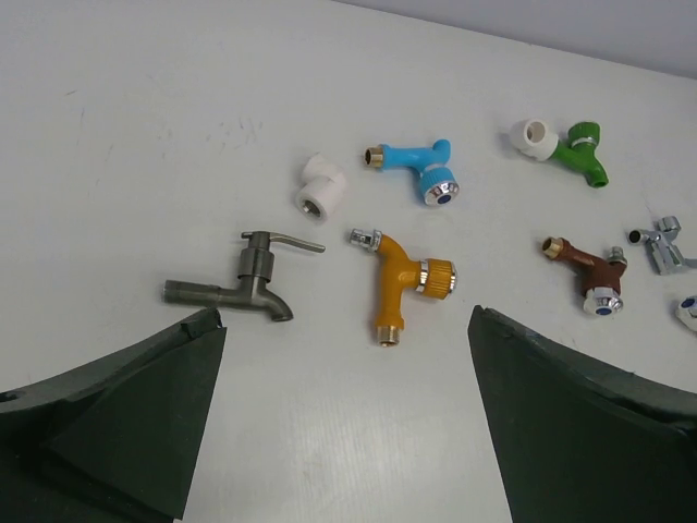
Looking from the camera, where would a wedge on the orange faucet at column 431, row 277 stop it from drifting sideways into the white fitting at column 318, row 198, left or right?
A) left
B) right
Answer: A
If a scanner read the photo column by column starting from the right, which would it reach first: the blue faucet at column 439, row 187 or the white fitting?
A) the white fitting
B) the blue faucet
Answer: B
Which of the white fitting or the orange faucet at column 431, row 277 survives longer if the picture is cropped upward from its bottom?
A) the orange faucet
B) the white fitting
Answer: B
